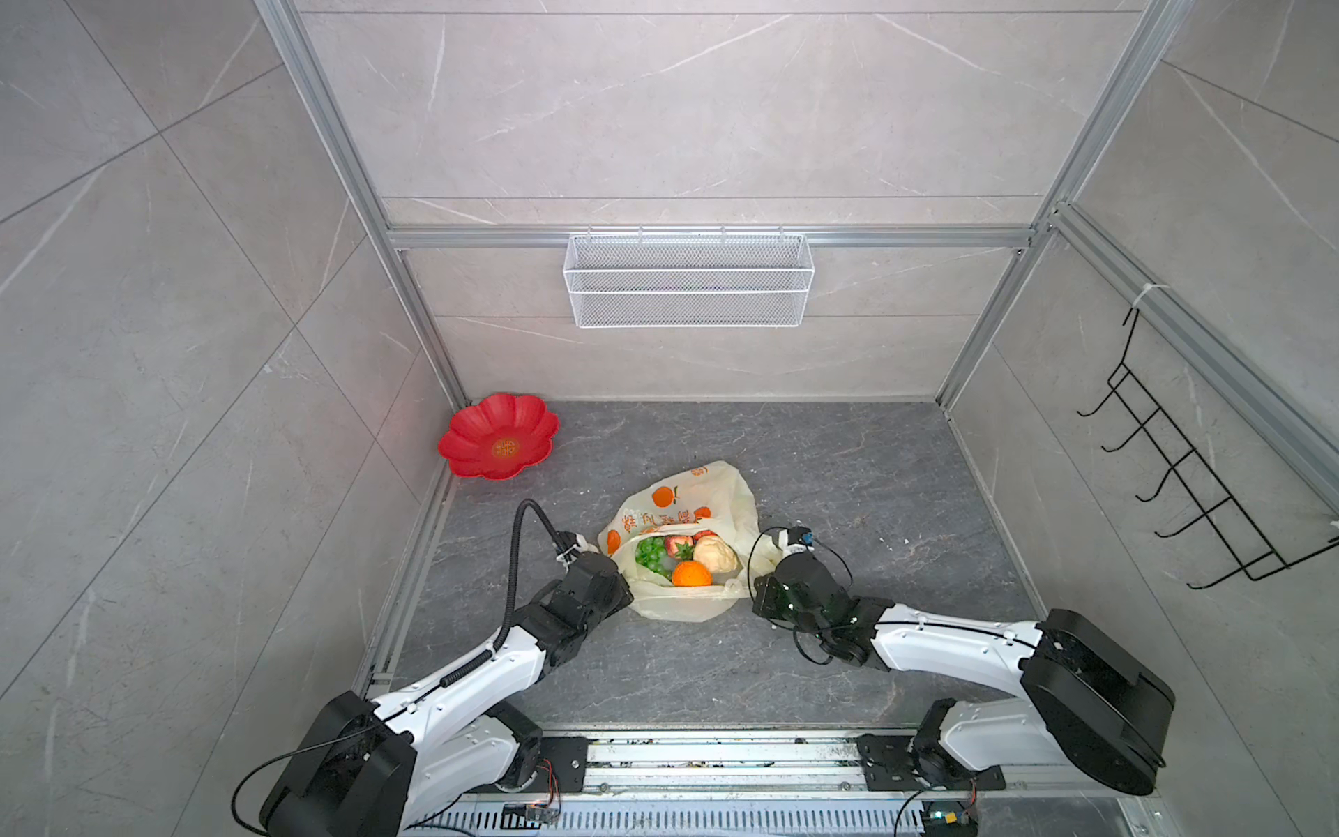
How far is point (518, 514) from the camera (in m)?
0.668
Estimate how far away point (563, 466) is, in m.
1.108
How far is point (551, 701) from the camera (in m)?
0.812
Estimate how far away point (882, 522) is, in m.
1.021
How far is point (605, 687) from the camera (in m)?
0.825
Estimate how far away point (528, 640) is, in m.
0.587
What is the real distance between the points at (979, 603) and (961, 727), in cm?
36.1
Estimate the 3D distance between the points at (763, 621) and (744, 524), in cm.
19.4
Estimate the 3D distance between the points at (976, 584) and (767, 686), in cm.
44.0
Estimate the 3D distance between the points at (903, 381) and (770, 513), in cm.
50.8
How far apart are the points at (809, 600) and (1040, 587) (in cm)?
60.4
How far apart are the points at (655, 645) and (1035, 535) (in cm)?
75.7
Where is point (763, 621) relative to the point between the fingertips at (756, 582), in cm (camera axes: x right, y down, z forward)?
1.5, 7.2, 1.1
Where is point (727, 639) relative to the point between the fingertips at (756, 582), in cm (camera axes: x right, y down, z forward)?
-5.1, 9.6, -1.3
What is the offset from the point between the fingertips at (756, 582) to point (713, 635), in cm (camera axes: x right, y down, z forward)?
-7.4, 9.1, -0.6
